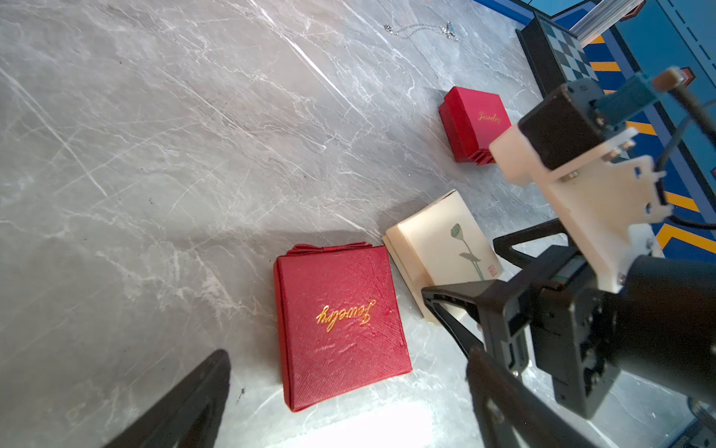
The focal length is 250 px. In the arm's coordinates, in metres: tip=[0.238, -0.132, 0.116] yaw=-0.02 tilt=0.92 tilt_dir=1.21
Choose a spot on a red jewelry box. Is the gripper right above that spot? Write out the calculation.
Red jewelry box: pixel (341, 338)
Going straight down, the gripper lands at: (305, 348)
Offset right in the image ≈ 0.024 m
Offset up in the image ≈ 0.004 m
Image right, in the arm's axes = (cos(yaw), sin(yaw)) = (cos(-0.02), sin(-0.02)) = (1.000, -0.020)
Image up, in the arm's axes = (-sin(yaw), cos(yaw)) = (0.020, 1.000)
Move = offset right × image right + offset up × image up = 0.024 × (1.000, -0.020) + 0.004 × (0.020, 1.000) = (0.024, 0.004) m
Goal = tip + move = (0.238, -0.132) + (0.024, 0.004) = (0.262, -0.128) m
Distance to move = √(0.024² + 0.004²) = 0.024 m
Lined up (within 0.02 m)? 0.024 ≥ 0.02, so no
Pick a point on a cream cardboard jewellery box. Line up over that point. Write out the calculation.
Cream cardboard jewellery box: pixel (441, 251)
Going straight down, the gripper lands at: (305, 348)
Offset right in the image ≈ 0.118 m
Offset up in the image ≈ 0.069 m
Image right, in the arm's axes = (cos(yaw), sin(yaw)) = (cos(-0.02), sin(-0.02)) = (1.000, -0.020)
Image up, in the arm's axes = (-sin(yaw), cos(yaw)) = (0.020, 1.000)
Move = offset right × image right + offset up × image up = 0.118 × (1.000, -0.020) + 0.069 × (0.020, 1.000) = (0.119, 0.067) m
Goal = tip + move = (0.238, -0.132) + (0.119, 0.067) = (0.357, -0.065) m
Distance to move = √(0.119² + 0.067²) = 0.137 m
Lined up before the move (within 0.02 m)? 0.137 ≥ 0.02, so no
